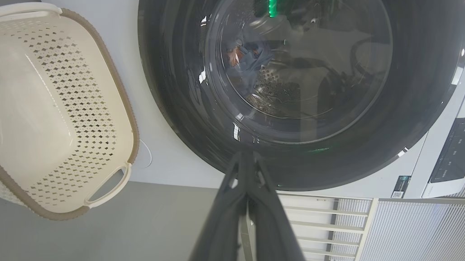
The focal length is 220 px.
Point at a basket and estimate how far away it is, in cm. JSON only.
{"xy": [50, 131], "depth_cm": 39.5}
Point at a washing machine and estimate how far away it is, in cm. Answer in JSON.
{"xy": [310, 62], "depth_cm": 34.4}
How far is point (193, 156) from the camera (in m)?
0.465
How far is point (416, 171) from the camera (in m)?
0.394
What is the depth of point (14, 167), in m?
0.333
